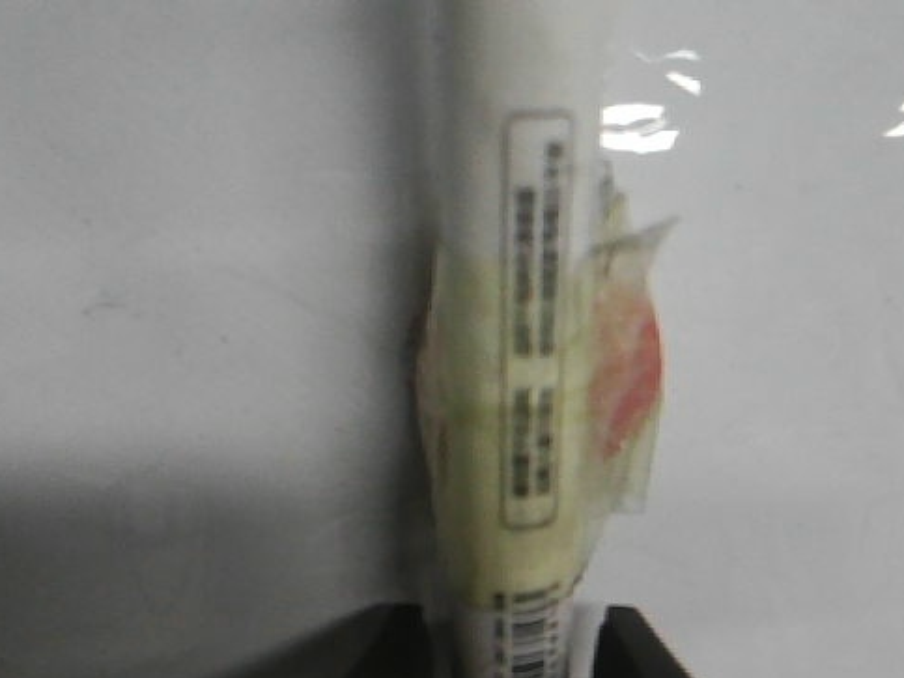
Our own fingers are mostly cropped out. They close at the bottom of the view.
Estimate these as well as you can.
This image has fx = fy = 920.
(1) tool tip to the white marker at [523, 374], distance please
Solution: about 4.8 cm
